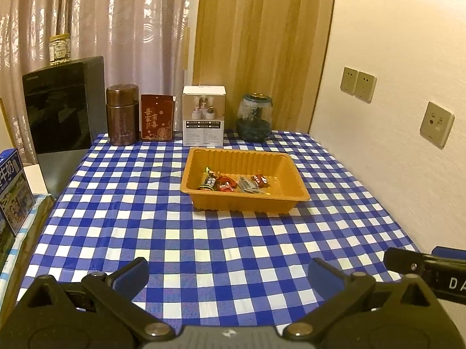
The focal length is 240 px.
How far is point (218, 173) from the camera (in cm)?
63.4
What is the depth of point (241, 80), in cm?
81.5
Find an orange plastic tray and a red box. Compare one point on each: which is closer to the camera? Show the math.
Orange plastic tray: at (294, 198), depth ≈ 49.6 cm
Red box: at (156, 116), depth ≈ 73.7 cm
Comparison: 49.6 < 73.7
Answer: orange plastic tray
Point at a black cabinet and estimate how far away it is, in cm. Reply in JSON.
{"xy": [62, 104], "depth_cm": 76.1}
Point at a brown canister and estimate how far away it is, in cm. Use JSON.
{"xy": [122, 115], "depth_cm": 69.1}
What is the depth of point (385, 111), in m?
0.566
